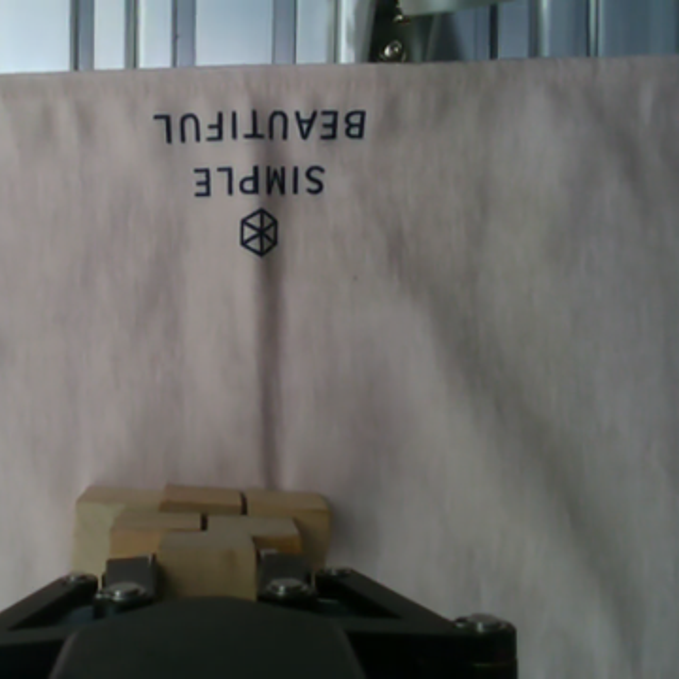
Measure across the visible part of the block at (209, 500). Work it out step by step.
Real size ≈ 2.9 cm
Opposite edges: (163, 497), (242, 503)
Apparent size = √((242 - 163)² + (503 - 497)²) = 79 px
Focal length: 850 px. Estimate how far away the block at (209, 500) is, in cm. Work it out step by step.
Depth = focal length · real size / apparent size = 850 · 2.9 / 79 = 31.2 cm
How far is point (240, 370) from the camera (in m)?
0.335
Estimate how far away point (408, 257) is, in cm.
33.6
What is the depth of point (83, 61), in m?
0.337
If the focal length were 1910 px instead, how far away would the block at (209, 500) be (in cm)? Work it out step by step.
Depth = focal length · real size / apparent size = 1910 · 2.9 / 79 = 70.1 cm
